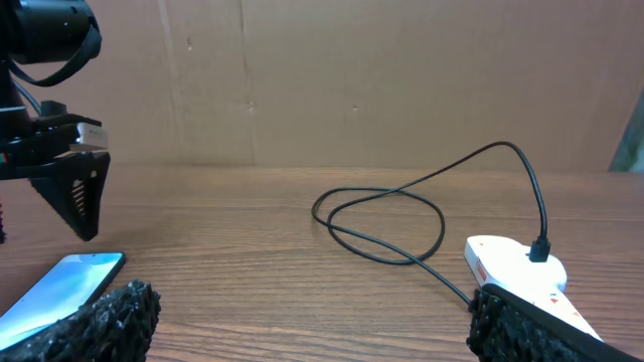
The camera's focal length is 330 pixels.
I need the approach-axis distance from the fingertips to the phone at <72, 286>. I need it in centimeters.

19.2 cm or so.

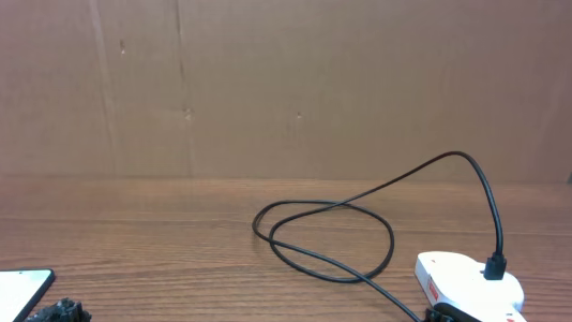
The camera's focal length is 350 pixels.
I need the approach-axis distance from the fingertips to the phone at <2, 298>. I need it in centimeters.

20.2 cm or so.

